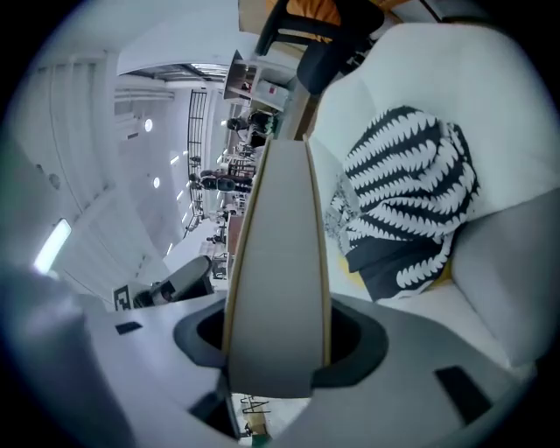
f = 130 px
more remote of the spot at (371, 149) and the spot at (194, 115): the spot at (194, 115)
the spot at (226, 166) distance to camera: 3.2 meters
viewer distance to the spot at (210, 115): 4.3 meters
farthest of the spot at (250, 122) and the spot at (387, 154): the spot at (250, 122)
